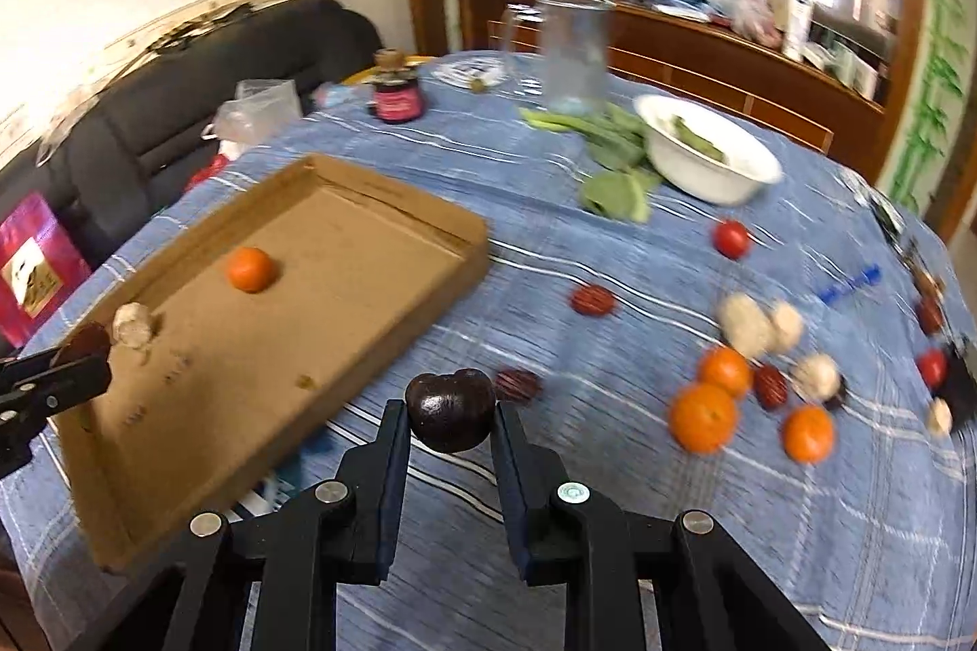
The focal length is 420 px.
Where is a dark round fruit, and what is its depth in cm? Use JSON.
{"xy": [450, 409], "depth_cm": 10.8}
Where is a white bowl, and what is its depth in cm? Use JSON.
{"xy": [751, 167], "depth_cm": 30.2}
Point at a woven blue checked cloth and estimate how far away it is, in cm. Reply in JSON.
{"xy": [450, 612], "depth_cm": 14.6}
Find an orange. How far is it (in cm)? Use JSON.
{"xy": [702, 412], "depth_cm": 17.1}
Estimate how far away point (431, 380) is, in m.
0.118
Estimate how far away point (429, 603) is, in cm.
15.0
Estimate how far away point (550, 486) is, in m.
0.078
